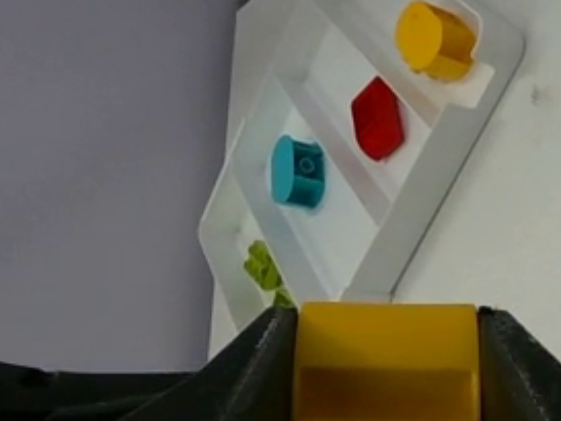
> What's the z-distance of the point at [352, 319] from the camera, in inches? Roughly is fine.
5 in
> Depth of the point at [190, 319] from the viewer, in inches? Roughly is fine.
35 in
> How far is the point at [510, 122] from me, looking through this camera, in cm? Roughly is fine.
50 cm
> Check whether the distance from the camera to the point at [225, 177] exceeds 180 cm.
no
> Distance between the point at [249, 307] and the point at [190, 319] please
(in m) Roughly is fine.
0.18 m
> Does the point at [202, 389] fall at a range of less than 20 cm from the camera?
yes
